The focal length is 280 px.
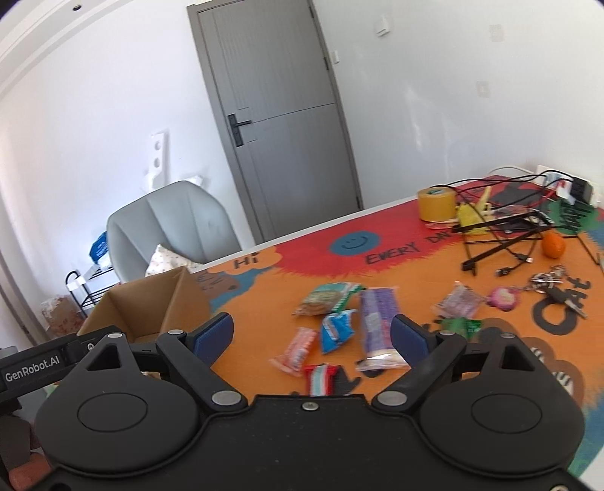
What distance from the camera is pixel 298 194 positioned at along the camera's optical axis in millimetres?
2001

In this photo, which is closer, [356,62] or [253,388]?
[253,388]

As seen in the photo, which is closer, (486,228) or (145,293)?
(145,293)

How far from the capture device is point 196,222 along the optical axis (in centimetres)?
97.7

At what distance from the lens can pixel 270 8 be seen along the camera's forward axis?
4.610 ft

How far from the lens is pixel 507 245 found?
0.36m

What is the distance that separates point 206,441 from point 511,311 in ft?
1.12

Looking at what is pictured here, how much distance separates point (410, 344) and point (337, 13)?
1821mm

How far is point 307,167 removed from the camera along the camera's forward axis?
193.6 cm

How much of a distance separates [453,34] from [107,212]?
228.3 cm

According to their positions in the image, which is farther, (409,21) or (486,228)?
(409,21)

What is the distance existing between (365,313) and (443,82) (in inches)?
35.68

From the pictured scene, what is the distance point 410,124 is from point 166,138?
4.987 ft

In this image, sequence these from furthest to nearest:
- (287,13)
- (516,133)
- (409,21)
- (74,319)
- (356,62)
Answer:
(74,319)
(287,13)
(356,62)
(409,21)
(516,133)

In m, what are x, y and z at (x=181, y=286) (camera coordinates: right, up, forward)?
(-0.155, -0.044, 0.314)

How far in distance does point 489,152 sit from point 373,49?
812mm

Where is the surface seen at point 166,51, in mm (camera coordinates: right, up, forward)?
(-975, 1337, 1371)

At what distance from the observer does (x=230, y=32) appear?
1.43m

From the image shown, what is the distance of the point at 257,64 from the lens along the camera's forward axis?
1569mm

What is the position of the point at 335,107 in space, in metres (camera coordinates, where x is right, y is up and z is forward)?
(0.176, 0.995, 1.807)

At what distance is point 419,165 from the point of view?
116.2 centimetres

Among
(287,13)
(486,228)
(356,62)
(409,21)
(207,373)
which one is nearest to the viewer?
(207,373)

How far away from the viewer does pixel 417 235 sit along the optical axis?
48.0cm
